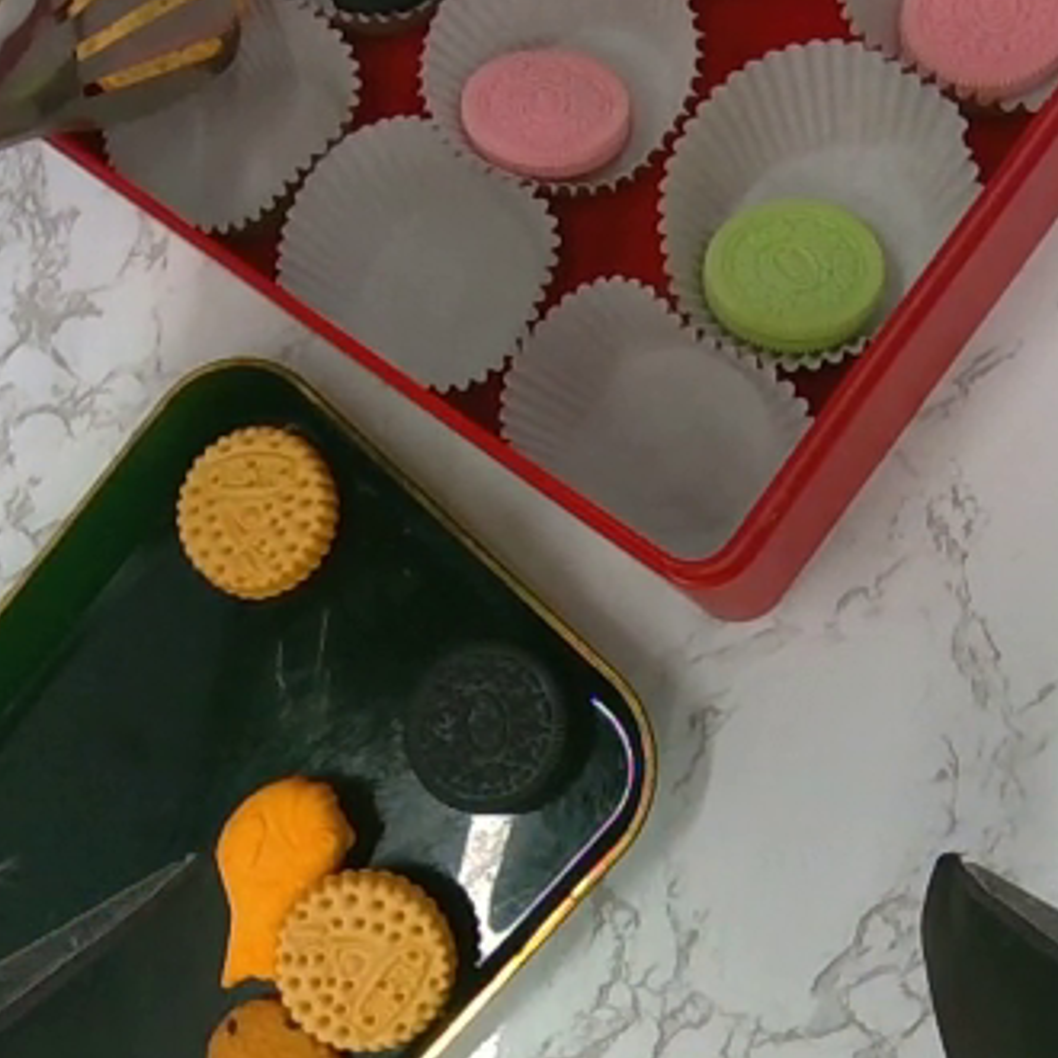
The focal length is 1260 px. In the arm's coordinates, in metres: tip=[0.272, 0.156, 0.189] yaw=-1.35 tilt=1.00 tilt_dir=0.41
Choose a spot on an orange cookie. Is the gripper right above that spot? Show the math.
Orange cookie: at (286, 838)
Spot straight below the gripper: (770, 874)
Gap right in the image ~ -0.124 m
Gap up in the image ~ 0.010 m
Image right, in the arm's axes = (cos(yaw), sin(yaw)) = (cos(-1.35), sin(-1.35)) = (0.219, -0.976)
Image up, in the arm's axes = (-sin(yaw), cos(yaw)) = (0.976, 0.219)
Move = gap right * image right + gap up * image up = -0.124 * (0.219, -0.976) + 0.010 * (0.976, 0.219) = (-0.017, 0.123) m
Goal = tip + move = (0.272, 0.156) + (-0.017, 0.123) = (0.255, 0.279) m
Length of the move = sqrt((-0.017)**2 + 0.123**2) = 0.124 m
Lined up (within 0.02 m)? 0.124 >= 0.02, so no
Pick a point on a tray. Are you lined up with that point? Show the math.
Tray: at (123, 703)
Spot straight below the gripper: (770, 874)
Gap right in the image ~ -0.187 m
Gap up in the image ~ 0.051 m
Image right, in the arm's axes = (cos(yaw), sin(yaw)) = (cos(-1.35), sin(-1.35)) = (0.219, -0.976)
Image up, in the arm's axes = (-sin(yaw), cos(yaw)) = (0.976, 0.219)
Move = gap right * image right + gap up * image up = -0.187 * (0.219, -0.976) + 0.051 * (0.976, 0.219) = (0.009, 0.194) m
Goal = tip + move = (0.272, 0.156) + (0.009, 0.194) = (0.281, 0.350) m
Length of the move = sqrt(0.009**2 + 0.194**2) = 0.194 m
Lined up (within 0.02 m)? 0.194 >= 0.02, so no
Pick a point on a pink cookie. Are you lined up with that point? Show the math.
Pink cookie: at (543, 110)
Spot straight below the gripper: (770, 874)
Gap right in the image ~ -0.051 m
Gap up in the image ~ 0.199 m
Image right, in the arm's axes = (cos(yaw), sin(yaw)) = (cos(-1.35), sin(-1.35)) = (0.219, -0.976)
Image up, in the arm's axes = (-sin(yaw), cos(yaw)) = (0.976, 0.219)
Move = gap right * image right + gap up * image up = -0.051 * (0.219, -0.976) + 0.199 * (0.976, 0.219) = (0.183, 0.093) m
Goal = tip + move = (0.272, 0.156) + (0.183, 0.093) = (0.455, 0.249) m
Length of the move = sqrt(0.183**2 + 0.093**2) = 0.205 m
Lined up (within 0.02 m)? 0.205 >= 0.02, so no
